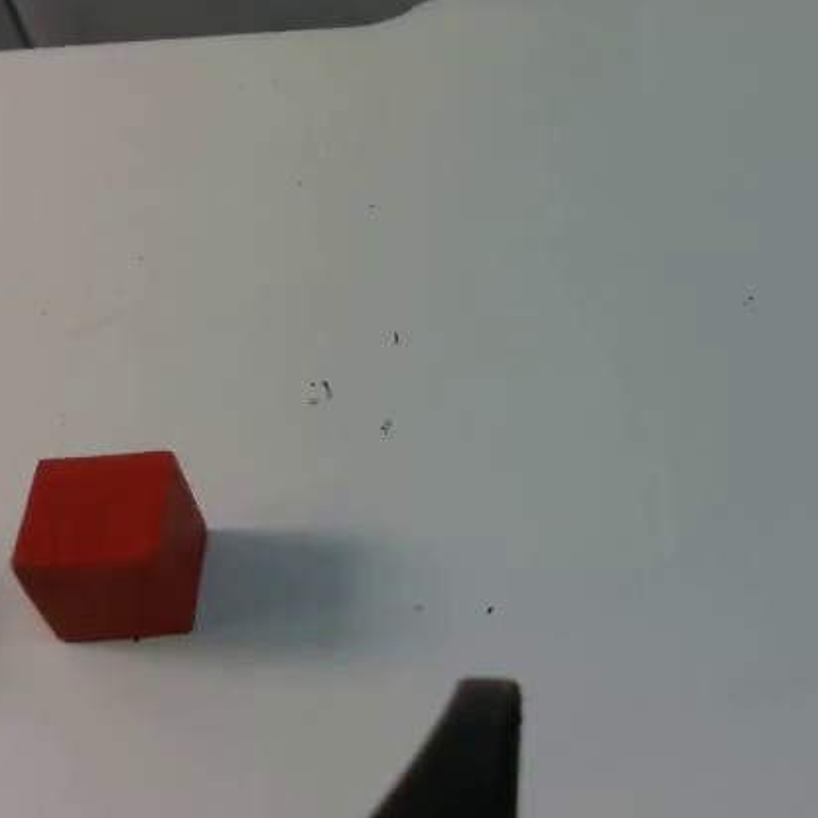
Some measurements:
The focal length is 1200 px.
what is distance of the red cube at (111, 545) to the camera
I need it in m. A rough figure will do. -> 0.42 m
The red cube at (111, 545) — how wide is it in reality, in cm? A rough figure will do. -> 7 cm
